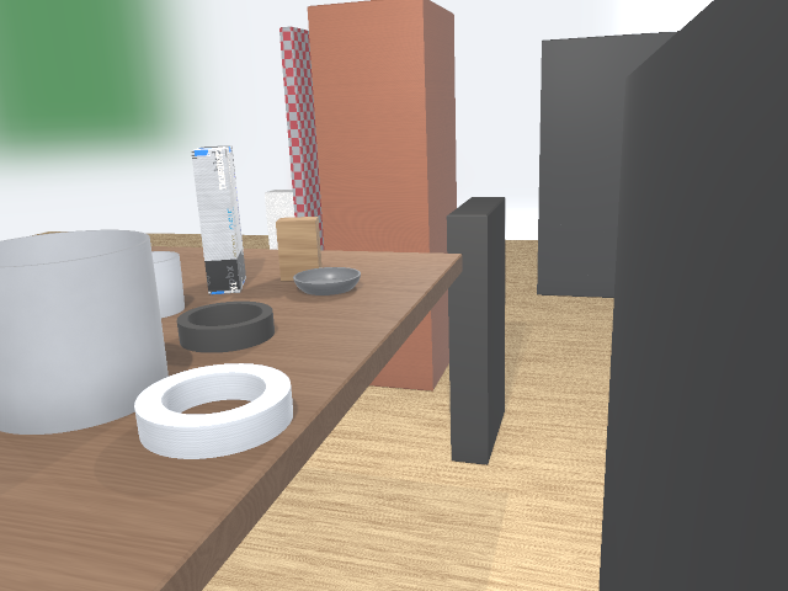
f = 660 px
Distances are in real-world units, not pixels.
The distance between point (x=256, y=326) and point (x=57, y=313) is 21 cm.
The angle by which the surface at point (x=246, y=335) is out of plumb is 0°.
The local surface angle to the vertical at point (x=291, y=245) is 0°.
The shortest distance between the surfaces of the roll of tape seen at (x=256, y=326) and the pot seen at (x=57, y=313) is 5 cm.
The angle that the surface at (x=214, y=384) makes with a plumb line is 0°.
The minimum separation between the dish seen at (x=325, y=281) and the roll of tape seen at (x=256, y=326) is 10 cm.
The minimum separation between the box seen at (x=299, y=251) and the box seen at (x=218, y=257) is 5 cm.
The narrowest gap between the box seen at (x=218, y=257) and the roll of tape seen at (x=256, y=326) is 13 cm.
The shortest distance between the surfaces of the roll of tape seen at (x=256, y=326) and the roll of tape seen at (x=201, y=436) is 10 cm.
